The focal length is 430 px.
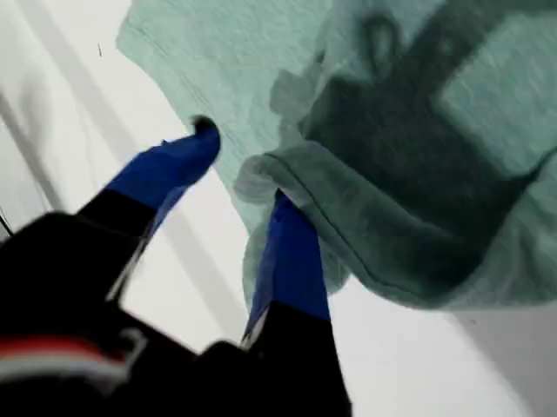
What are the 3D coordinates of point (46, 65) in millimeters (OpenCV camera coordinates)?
(-179, -113, 337)

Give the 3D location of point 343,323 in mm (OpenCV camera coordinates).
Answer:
(34, 58, 215)

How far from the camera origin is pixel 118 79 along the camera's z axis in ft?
0.914

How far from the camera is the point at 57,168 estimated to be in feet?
1.280

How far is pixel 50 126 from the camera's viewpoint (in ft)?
1.220

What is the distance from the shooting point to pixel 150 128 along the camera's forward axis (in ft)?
0.902

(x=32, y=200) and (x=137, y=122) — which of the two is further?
(x=32, y=200)

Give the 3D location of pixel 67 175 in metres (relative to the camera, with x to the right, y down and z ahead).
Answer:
(-0.185, -0.030, 0.383)

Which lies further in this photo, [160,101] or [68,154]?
[68,154]

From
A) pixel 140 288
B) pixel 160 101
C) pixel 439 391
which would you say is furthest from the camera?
pixel 140 288

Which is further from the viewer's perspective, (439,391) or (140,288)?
(140,288)

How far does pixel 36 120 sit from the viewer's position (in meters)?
0.385

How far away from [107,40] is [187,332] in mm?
216

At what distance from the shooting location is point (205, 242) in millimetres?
279

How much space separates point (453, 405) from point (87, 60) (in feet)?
0.980

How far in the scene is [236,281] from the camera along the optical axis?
27.1cm

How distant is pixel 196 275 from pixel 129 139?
0.346ft

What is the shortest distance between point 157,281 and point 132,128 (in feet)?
0.406

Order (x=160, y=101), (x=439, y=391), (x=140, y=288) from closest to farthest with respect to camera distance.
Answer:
(x=439, y=391), (x=160, y=101), (x=140, y=288)

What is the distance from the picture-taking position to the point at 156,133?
272 mm

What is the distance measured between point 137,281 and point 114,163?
0.104 metres

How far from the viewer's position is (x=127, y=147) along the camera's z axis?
301 mm

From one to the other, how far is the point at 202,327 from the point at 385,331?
16.2cm
